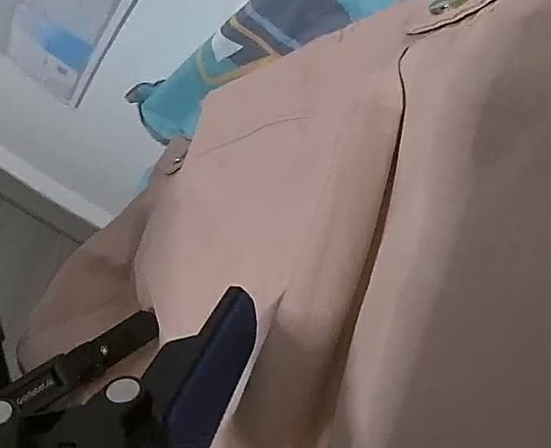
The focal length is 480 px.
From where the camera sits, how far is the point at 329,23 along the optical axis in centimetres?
36.4

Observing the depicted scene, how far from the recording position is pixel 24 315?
52.61 inches

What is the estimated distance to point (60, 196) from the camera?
4.816ft

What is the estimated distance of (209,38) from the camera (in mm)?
476

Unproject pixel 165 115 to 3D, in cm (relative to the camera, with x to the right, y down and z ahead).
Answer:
(-16.0, -14.6, 65.2)

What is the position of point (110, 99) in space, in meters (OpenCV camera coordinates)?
(-0.277, -0.191, 0.732)

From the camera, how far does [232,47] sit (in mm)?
460

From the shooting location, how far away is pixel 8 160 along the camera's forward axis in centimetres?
138.3

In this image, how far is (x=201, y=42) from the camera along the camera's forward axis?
1.657ft

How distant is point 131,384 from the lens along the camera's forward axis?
0.088 metres

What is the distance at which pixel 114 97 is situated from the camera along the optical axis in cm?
72.1

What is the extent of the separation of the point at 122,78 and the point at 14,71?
1.048 ft

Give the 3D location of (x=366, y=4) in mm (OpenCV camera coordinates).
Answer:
(63, -165, 328)
